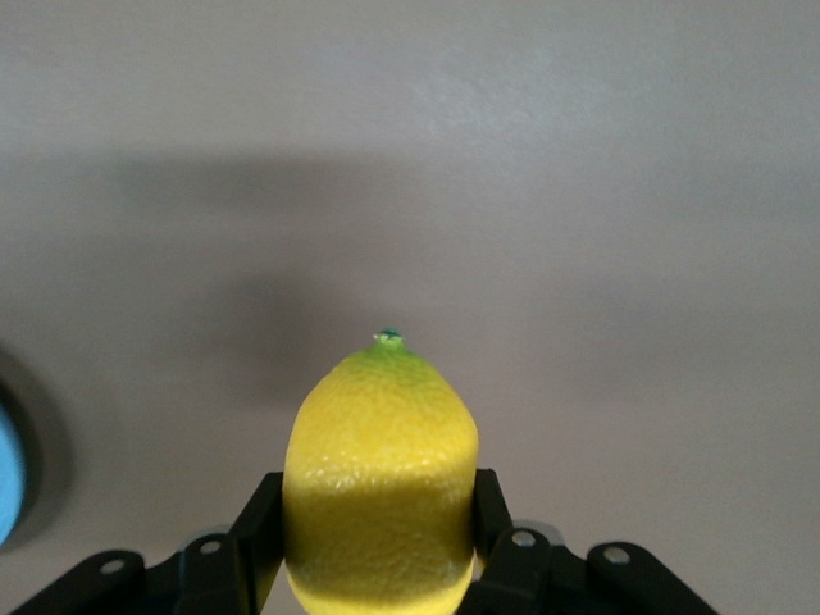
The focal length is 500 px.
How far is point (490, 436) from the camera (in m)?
0.347
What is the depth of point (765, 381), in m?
0.342
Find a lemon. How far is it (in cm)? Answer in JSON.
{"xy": [382, 449], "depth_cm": 12.3}
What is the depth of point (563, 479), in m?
0.361
